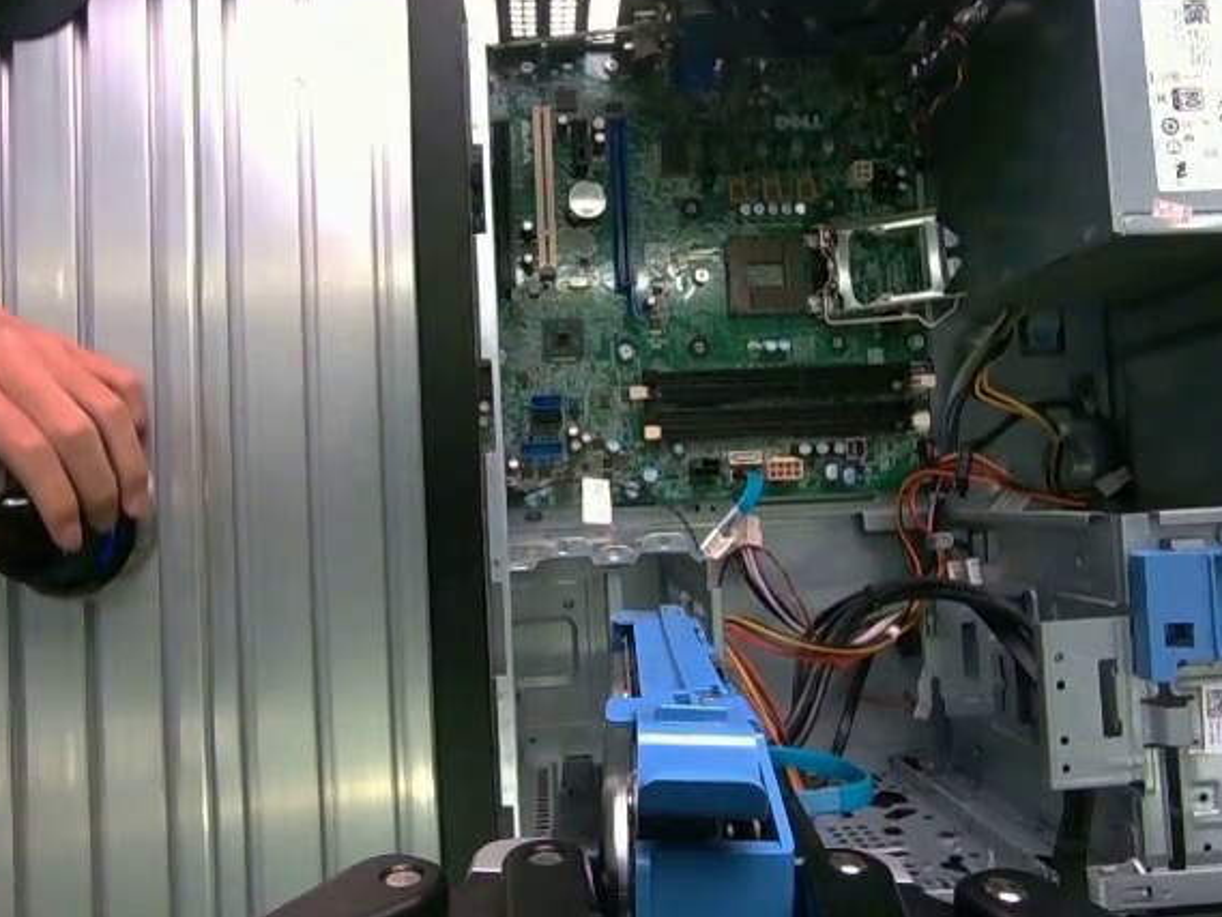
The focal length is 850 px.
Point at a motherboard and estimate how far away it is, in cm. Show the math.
Position in the image: (724, 254)
Opposite edges: (714, 68), (727, 497)
Size in pixels = √((727 − 714)² + (497 − 68)²) = 429 px
True size ≈ 23.2 cm
Distance from the camera = focal length × true size ÷ size in pixels = 850 × 23.2 ÷ 429 = 46.0 cm
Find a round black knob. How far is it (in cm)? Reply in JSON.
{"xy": [18, 548], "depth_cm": 39.5}
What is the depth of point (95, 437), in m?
0.395
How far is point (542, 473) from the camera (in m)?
0.442
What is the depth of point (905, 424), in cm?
45.0
